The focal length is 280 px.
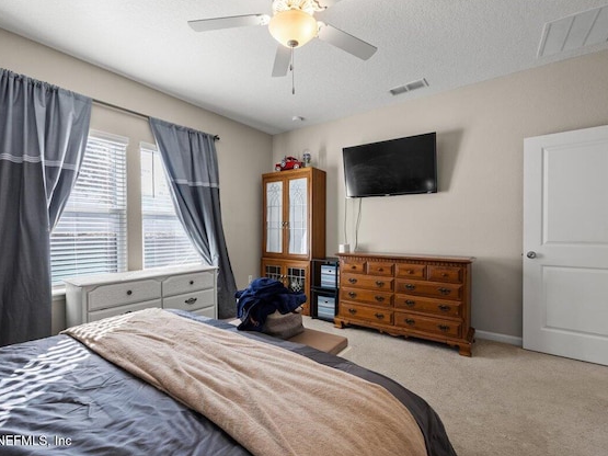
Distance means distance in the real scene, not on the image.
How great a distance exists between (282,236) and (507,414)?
3.09 m

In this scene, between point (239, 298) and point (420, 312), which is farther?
point (420, 312)

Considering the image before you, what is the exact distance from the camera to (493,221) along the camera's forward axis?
9.89 feet

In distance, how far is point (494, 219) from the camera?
3.01 meters

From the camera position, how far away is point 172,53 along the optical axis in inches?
99.8

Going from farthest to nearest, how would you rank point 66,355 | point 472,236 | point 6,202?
point 472,236 > point 6,202 > point 66,355

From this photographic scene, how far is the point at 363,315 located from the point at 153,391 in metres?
2.61

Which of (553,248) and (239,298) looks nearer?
(239,298)

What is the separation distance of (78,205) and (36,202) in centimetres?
36

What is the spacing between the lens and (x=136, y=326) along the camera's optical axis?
1571 mm

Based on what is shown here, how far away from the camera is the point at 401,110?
356 centimetres

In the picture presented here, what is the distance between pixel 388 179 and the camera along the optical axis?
3485mm

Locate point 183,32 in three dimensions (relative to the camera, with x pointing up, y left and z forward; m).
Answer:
(1.57, 0.97, 2.26)

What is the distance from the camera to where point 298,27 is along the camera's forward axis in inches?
59.8

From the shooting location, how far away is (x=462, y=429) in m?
1.72

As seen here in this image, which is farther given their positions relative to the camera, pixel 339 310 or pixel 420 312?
pixel 339 310

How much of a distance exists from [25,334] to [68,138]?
165 cm

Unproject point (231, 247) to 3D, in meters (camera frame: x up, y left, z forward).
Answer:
(-0.28, 1.04, 4.07)

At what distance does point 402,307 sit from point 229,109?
10.6 feet

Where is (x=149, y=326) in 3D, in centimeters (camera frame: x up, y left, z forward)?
(-55, 87, 158)

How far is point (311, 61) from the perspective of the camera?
2.67 meters

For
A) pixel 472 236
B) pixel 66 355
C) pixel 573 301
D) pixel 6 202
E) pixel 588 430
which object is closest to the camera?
pixel 66 355

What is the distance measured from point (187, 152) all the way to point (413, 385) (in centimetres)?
334
